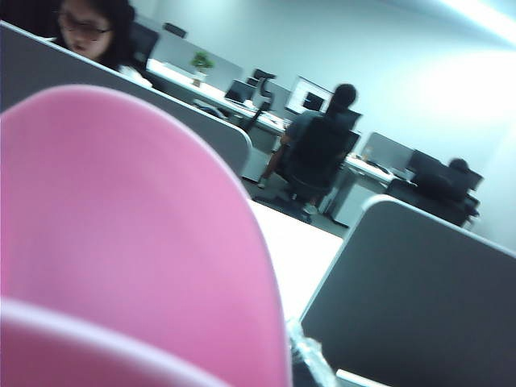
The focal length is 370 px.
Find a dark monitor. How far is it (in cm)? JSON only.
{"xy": [240, 92], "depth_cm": 365.5}
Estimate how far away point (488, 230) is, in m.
3.763
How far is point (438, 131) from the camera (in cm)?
425.0
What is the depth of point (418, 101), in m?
4.266
